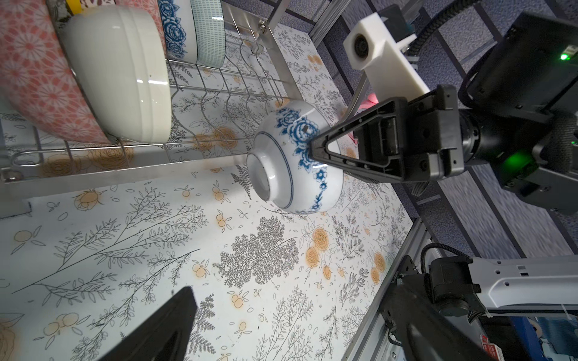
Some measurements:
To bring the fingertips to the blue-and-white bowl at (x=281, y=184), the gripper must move 0.01 meters left, 0.00 meters up and 0.09 meters forward.
